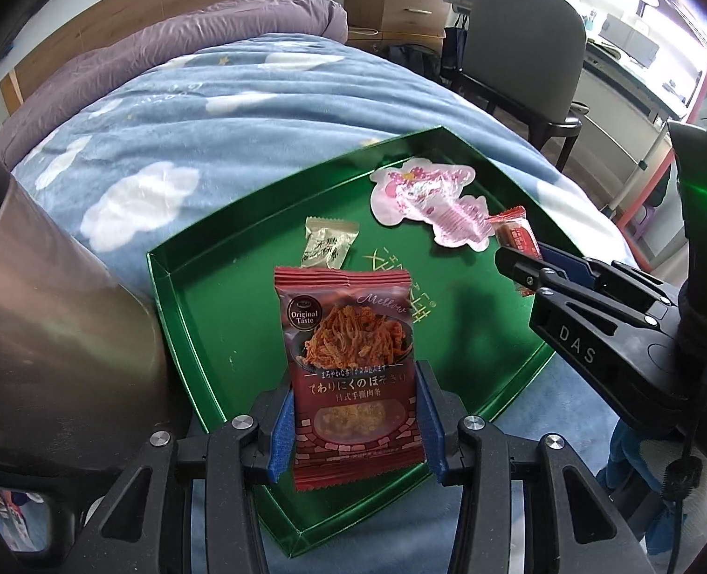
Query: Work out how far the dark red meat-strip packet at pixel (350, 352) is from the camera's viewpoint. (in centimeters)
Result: 10.6
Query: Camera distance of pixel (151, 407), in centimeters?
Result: 11.8
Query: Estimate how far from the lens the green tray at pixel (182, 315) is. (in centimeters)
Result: 18.4
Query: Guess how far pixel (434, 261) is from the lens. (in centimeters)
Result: 21.2
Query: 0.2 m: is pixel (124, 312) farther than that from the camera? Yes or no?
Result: No.
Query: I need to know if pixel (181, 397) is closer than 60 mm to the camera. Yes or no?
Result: No.
